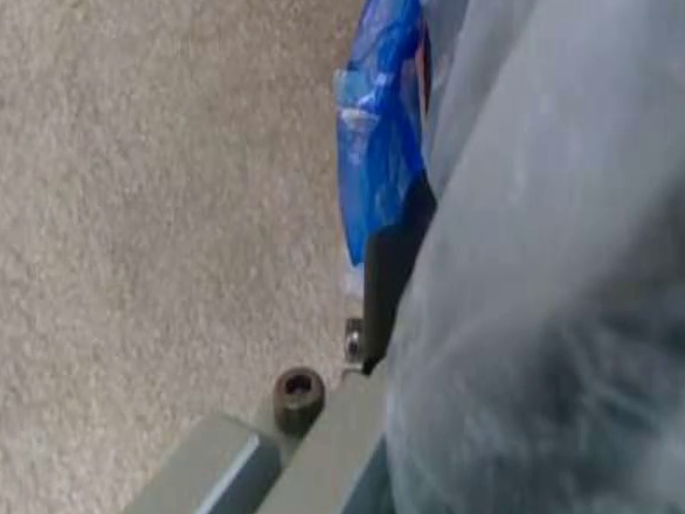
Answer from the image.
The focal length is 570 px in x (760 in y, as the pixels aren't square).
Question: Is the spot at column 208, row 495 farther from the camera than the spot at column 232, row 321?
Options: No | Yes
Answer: No

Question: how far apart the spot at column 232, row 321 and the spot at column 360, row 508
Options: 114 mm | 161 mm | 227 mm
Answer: 227 mm

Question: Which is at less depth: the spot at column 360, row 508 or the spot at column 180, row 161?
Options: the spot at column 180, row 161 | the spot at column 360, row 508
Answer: the spot at column 360, row 508

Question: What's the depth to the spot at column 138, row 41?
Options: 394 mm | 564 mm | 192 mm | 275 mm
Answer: 275 mm

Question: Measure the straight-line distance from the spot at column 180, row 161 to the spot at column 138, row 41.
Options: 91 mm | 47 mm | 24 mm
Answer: 47 mm

